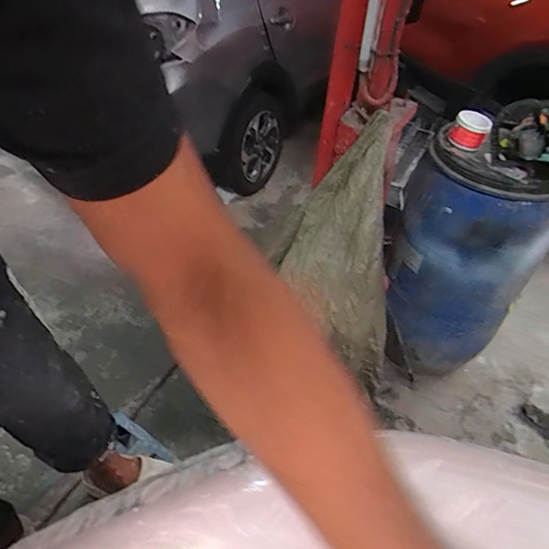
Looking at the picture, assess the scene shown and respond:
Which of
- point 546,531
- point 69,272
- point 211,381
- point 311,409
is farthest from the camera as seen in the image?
point 69,272

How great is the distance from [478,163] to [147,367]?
56.98 inches

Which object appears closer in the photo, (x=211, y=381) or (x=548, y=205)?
(x=211, y=381)

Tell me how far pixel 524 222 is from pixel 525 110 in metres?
0.30

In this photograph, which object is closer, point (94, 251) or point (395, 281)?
point (395, 281)

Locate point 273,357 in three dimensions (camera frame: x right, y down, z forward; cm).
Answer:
(-0.1, 4.3, 22.1)

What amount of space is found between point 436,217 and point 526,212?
0.24m

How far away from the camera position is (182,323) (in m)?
0.24

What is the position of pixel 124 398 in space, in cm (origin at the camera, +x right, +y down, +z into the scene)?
(-59.7, 49.5, 170.8)

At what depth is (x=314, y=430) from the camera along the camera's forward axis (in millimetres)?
218

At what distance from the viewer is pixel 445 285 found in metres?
1.38

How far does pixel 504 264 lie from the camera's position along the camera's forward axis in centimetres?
124.0

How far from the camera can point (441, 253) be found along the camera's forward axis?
1340 mm

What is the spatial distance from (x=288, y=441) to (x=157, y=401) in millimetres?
1619

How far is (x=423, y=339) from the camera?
5.066ft

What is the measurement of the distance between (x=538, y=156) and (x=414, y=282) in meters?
0.52

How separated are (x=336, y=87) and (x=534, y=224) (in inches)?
28.82

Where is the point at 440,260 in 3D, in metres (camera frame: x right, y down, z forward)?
(0.523, -0.043, 1.353)

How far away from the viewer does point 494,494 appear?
0.33 meters

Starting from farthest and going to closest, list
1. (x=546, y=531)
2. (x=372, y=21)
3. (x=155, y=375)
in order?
(x=155, y=375) → (x=372, y=21) → (x=546, y=531)

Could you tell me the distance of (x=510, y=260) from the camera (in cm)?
123.0

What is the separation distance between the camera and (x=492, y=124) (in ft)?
4.17

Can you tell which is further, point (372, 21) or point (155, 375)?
point (155, 375)
